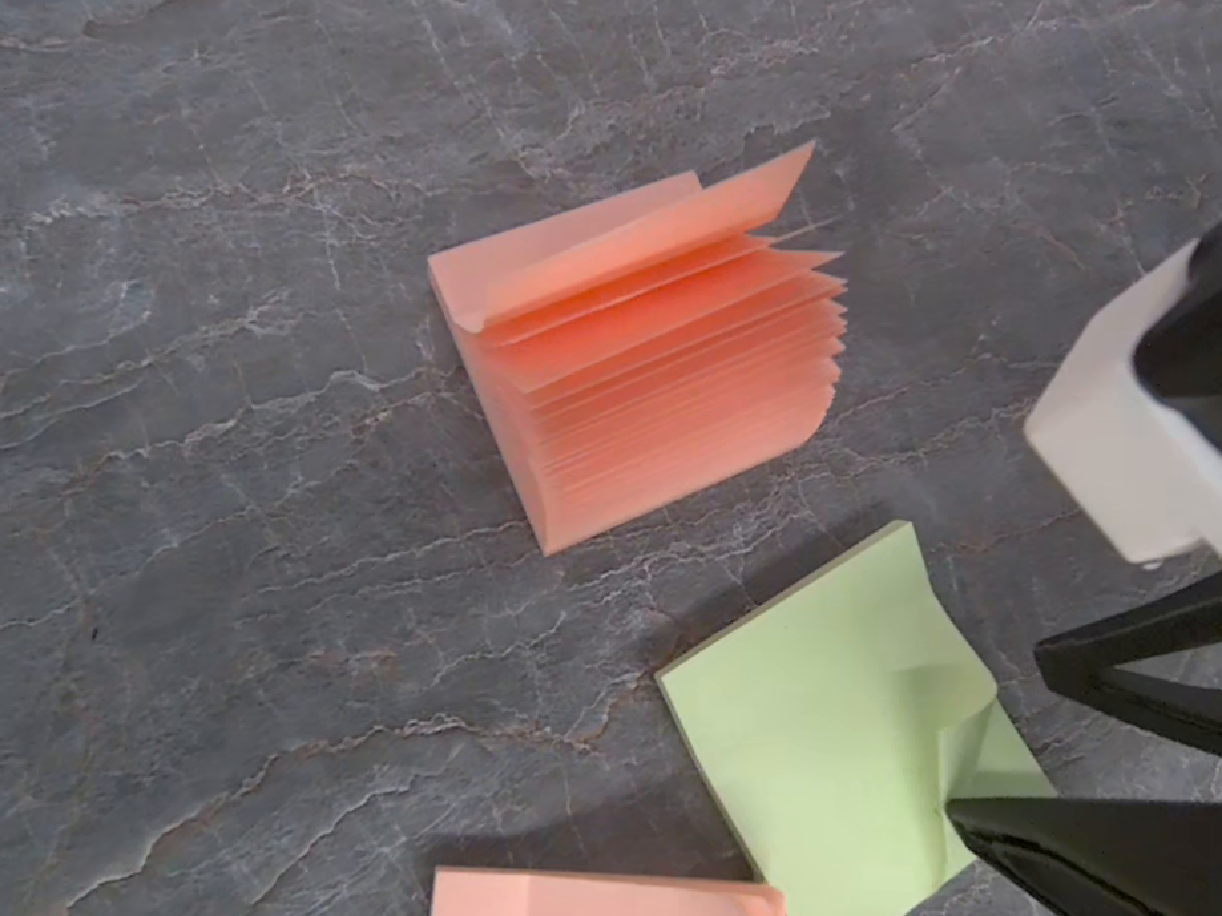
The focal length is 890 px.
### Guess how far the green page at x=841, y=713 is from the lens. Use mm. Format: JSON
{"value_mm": 224}

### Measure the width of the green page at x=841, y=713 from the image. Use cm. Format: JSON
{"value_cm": 7.9}

